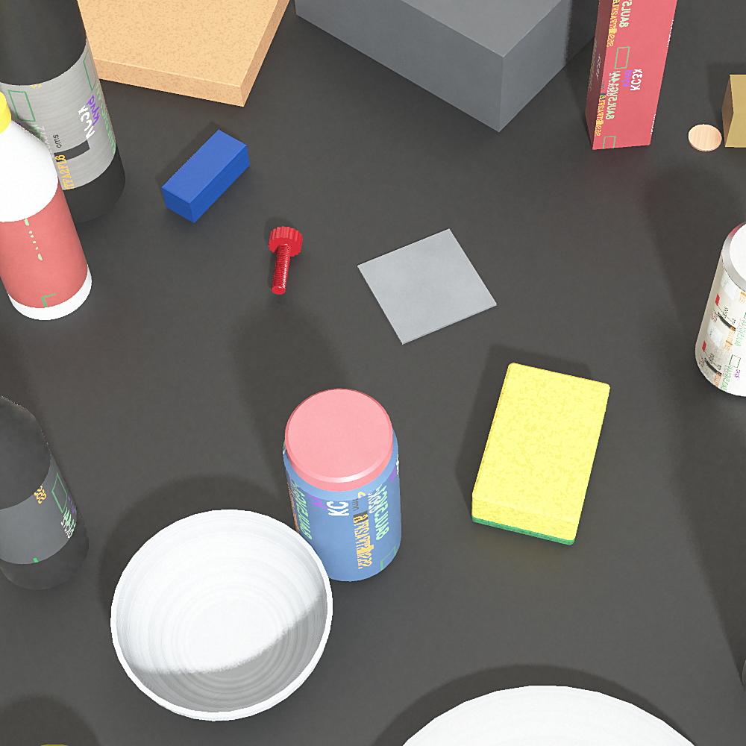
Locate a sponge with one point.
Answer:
[539, 453]

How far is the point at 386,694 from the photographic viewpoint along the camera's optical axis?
91.5 centimetres

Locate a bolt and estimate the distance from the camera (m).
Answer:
[283, 250], 1.075 m

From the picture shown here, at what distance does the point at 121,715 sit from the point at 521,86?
21.60 inches

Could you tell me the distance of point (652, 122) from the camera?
1.113m

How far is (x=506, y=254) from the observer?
1.087 metres

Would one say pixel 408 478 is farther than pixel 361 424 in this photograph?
Yes

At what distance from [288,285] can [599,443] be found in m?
0.252

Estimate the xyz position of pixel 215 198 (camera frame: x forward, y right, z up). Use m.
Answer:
(1.118, -0.118, 0.131)

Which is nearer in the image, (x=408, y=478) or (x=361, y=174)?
(x=408, y=478)

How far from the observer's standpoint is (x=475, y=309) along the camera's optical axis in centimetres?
106.0

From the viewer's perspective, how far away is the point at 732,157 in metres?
1.127

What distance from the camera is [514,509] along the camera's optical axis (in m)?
0.943

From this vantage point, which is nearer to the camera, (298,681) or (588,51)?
(298,681)

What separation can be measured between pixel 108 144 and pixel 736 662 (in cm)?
56.3

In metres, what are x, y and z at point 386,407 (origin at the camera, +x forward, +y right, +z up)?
(1.022, 0.009, -0.024)

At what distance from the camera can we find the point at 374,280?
107.6 cm

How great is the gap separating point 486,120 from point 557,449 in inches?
12.12

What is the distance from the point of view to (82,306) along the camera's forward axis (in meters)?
1.075
